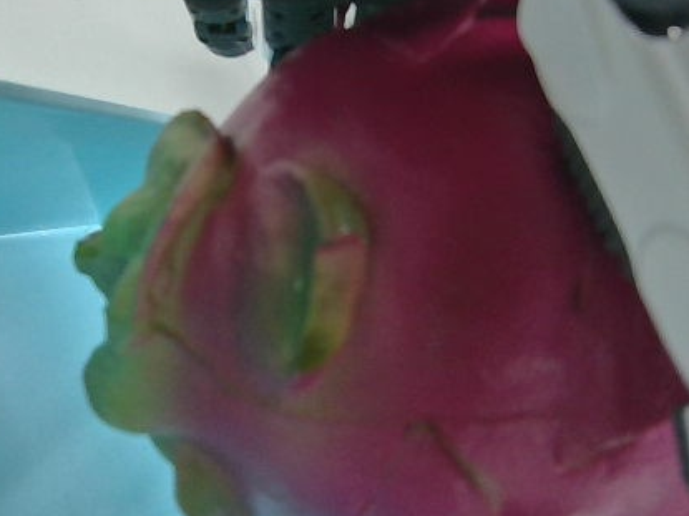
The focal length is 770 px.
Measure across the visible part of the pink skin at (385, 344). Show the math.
Actual size: about 6.0 cm
Opposite edges: (162, 438), (607, 252)
Size in the image = sqrt((607 - 162)^2 + (438 - 252)^2) = 482 px
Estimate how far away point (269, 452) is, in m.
0.09
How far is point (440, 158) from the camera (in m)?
0.09
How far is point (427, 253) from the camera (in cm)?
8.6
